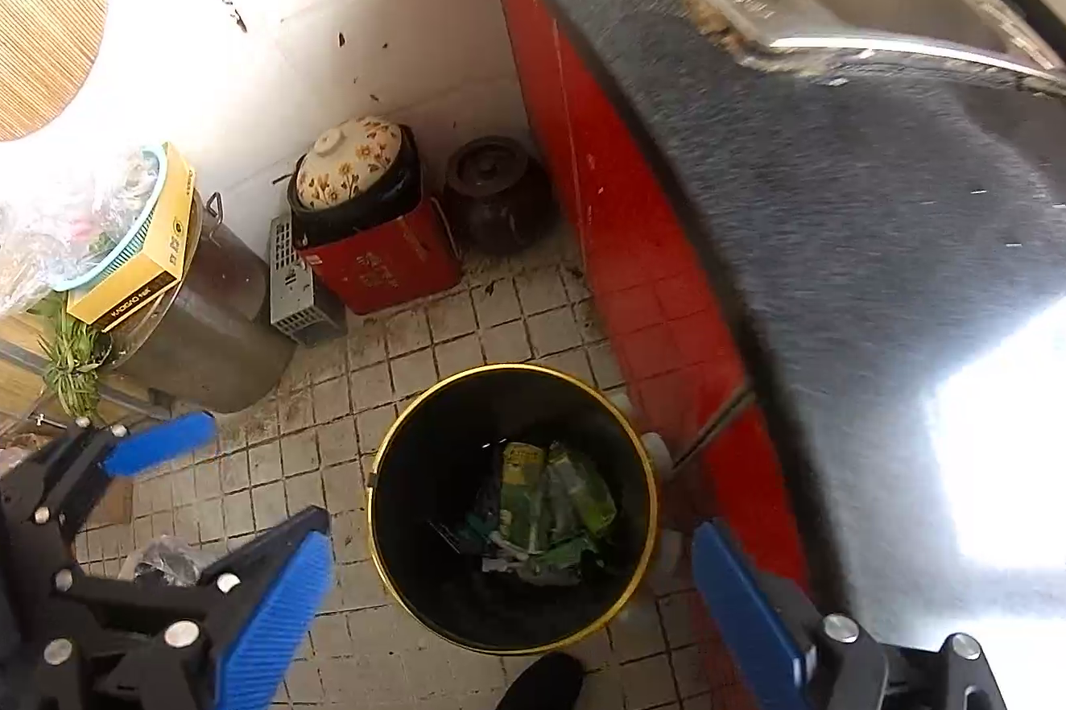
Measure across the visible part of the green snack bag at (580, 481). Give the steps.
True span ≈ 11.6 cm
Opposite edges: (557, 443), (608, 527)
Span in pixels = √((608 − 557)² + (527 − 443)²) = 98 px
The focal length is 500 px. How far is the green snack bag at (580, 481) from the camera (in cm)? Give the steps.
Distance = focal length × true span ÷ span in pixels = 500 × 11.6 ÷ 98 = 59.2 cm
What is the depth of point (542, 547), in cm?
56.2
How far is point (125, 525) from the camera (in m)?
1.052
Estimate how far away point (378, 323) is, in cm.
105.0
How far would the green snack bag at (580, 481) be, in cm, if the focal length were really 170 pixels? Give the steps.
Distance = focal length × true span ÷ span in pixels = 170 × 11.6 ÷ 98 = 20.1 cm
